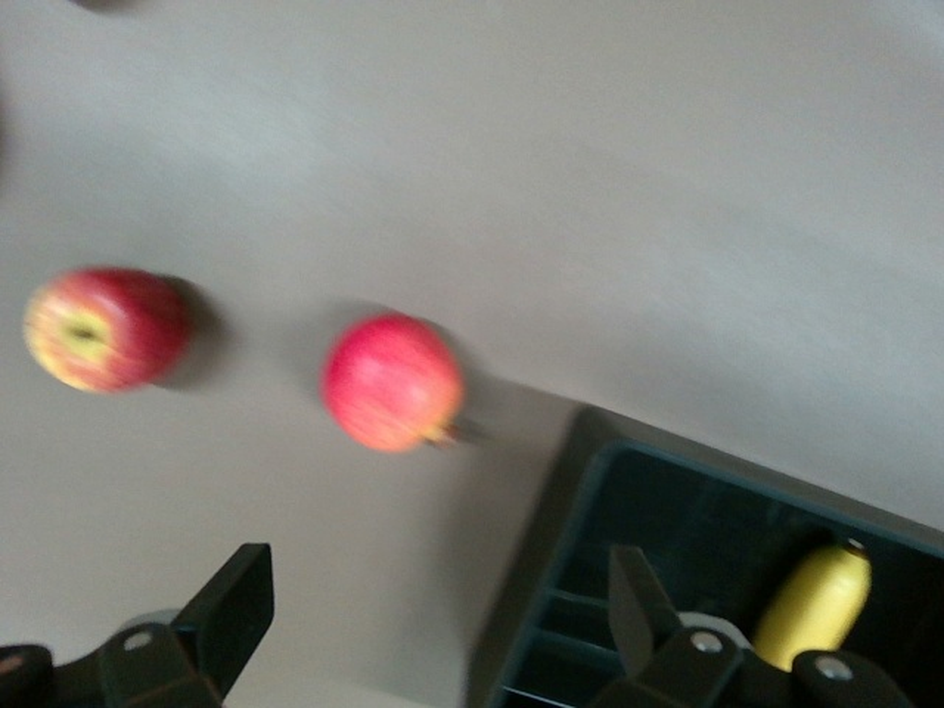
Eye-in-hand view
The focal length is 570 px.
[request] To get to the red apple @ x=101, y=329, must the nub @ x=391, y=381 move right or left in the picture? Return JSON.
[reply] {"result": "left"}
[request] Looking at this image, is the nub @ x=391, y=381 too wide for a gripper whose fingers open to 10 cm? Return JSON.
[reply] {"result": false}
